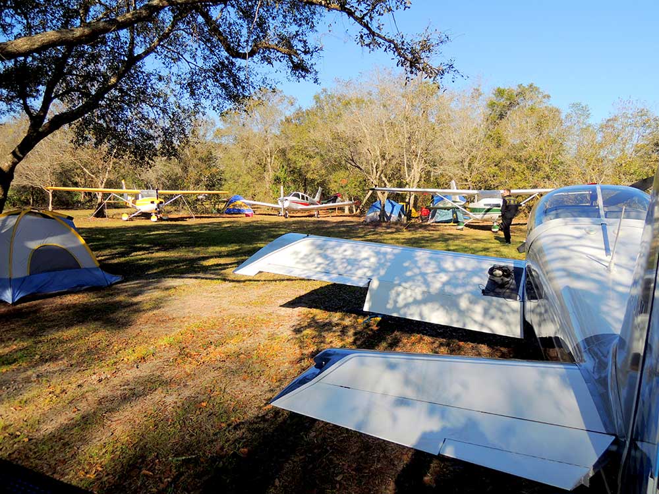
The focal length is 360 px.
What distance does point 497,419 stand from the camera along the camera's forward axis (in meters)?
1.49

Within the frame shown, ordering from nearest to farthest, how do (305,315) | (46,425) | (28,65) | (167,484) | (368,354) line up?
1. (368,354)
2. (167,484)
3. (46,425)
4. (305,315)
5. (28,65)

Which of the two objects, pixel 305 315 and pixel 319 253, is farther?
pixel 305 315

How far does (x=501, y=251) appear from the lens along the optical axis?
1256cm

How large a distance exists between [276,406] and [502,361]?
1.14 meters

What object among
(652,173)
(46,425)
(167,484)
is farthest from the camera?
(652,173)

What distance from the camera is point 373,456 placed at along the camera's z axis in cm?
312

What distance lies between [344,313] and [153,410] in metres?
3.68

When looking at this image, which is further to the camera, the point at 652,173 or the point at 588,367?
the point at 652,173

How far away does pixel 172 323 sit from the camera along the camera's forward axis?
606 centimetres

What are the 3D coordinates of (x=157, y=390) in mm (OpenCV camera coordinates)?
(-1908, 1593, 4043)

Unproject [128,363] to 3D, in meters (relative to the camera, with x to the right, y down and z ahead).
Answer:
(-2.57, 1.49, 4.65)

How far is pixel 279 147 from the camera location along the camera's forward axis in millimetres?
36938

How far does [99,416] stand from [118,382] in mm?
665

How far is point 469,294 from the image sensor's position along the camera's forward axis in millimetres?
4207

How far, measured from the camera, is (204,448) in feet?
10.4

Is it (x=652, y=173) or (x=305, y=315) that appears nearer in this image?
(x=305, y=315)

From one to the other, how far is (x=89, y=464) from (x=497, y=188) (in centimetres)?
2884

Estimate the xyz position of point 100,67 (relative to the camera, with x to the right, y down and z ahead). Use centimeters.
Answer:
(-593, -465, 942)

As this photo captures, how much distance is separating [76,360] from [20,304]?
326cm

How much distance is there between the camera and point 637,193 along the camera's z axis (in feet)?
13.7

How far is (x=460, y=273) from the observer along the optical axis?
4852mm

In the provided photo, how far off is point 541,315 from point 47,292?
336 inches
